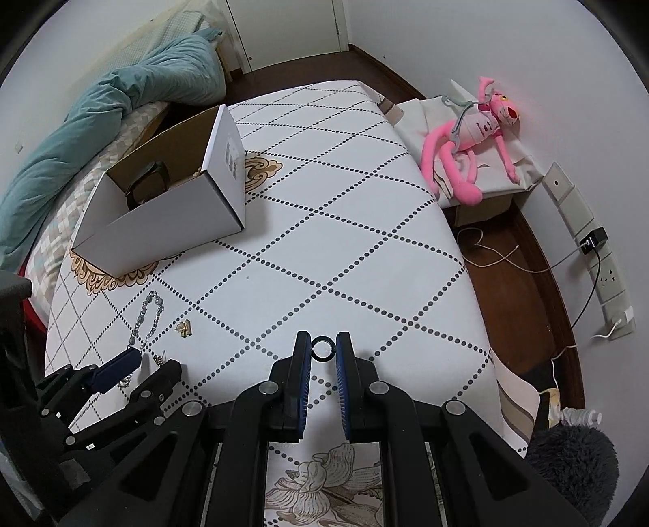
point column 117, row 232 distance from viewpoint - 6.3 inches
estimated 3D distance, point column 117, row 232 to point column 444, row 100 - 36.1 inches
camera-to-point column 254, row 407 distance - 2.6 inches
less depth (point column 444, row 100 vs point column 344, row 179) - Point column 344, row 179
camera-to-point column 238, row 275 distance - 7.5 inches
lens-to-point column 144, row 397 distance - 4.3 inches
depth reading for point column 466, row 338 - 5.6 inches
